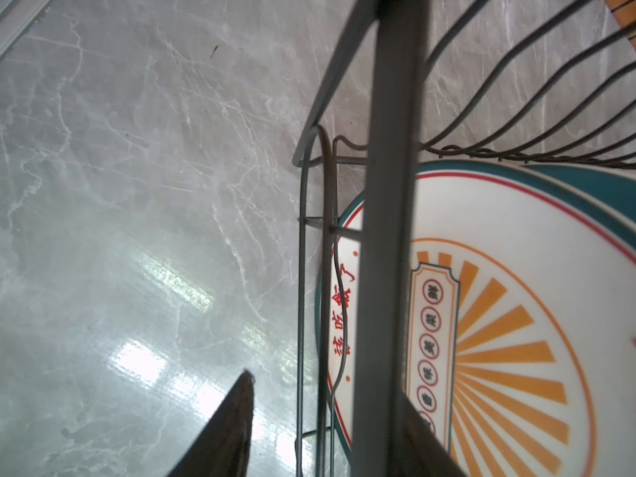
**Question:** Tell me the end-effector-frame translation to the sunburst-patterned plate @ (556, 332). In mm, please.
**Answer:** Go 79 mm to the right, 23 mm up and 2 mm forward.

